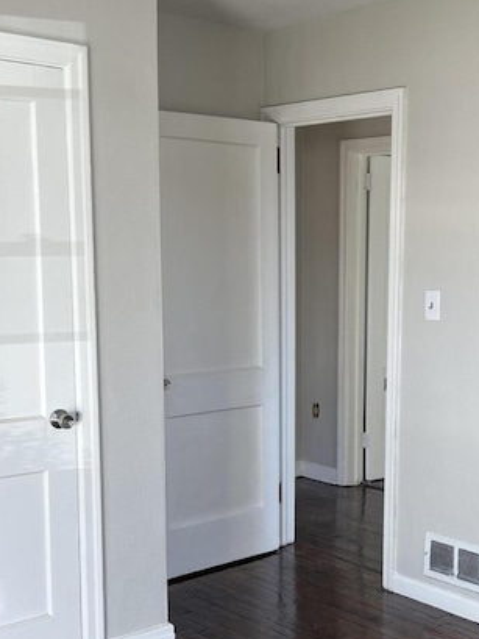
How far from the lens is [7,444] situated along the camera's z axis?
3.18m

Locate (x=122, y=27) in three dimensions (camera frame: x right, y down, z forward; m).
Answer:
(-0.37, -0.95, 3.38)

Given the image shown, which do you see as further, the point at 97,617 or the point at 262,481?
the point at 262,481

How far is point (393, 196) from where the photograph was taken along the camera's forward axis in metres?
4.02

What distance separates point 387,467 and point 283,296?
1000 millimetres

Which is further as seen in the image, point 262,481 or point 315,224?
point 315,224

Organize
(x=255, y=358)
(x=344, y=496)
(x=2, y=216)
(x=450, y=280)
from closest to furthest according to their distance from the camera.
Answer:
(x=2, y=216) → (x=450, y=280) → (x=255, y=358) → (x=344, y=496)

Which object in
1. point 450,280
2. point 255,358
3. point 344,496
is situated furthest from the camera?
point 344,496

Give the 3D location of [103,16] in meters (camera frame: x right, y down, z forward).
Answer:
(-0.43, -0.97, 3.34)

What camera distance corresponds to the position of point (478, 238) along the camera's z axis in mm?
3711

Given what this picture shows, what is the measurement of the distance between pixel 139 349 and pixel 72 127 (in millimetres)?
754

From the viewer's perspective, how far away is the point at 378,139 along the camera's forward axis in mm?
5747

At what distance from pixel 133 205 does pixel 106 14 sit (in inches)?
23.8

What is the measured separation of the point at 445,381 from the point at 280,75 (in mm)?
1634

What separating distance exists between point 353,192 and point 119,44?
2.68 metres

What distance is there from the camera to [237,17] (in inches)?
171

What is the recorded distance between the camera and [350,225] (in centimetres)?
584

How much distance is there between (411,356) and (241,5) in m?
1.57

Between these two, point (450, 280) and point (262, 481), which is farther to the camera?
point (262, 481)

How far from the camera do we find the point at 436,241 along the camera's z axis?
3.87 metres

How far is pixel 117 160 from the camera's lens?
3.38 m

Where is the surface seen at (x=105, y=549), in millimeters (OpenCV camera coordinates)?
(-461, 791, 3395)

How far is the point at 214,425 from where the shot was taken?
439 cm
